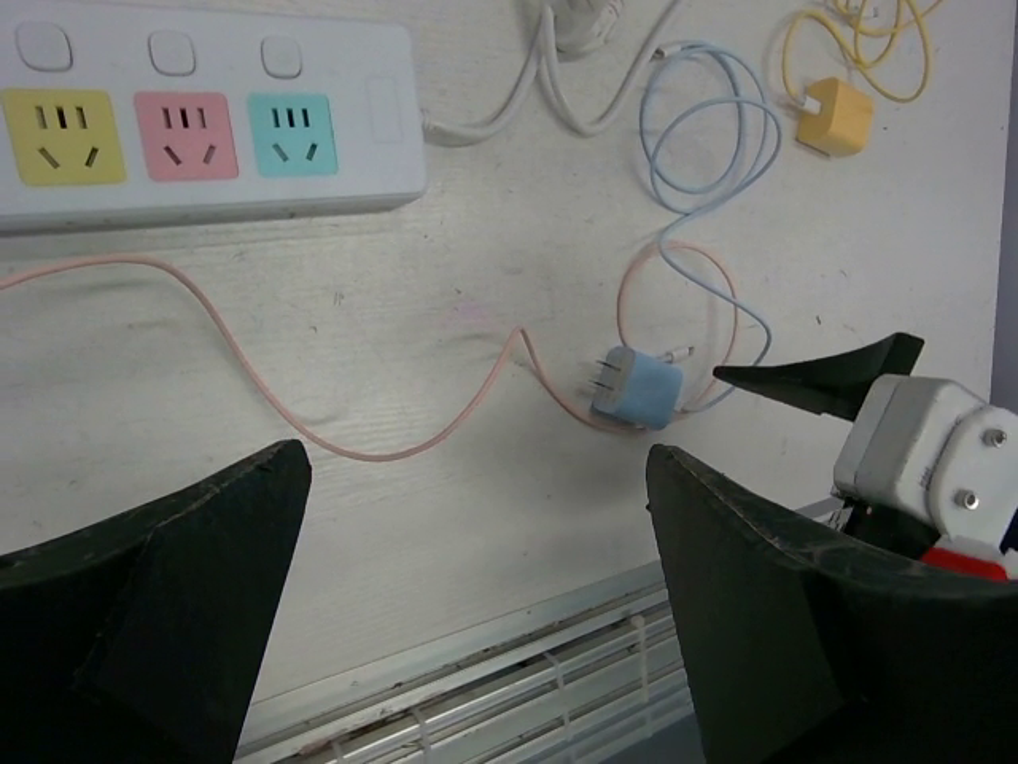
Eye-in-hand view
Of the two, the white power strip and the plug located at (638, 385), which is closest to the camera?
the white power strip
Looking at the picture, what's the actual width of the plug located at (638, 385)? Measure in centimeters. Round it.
5 centimeters
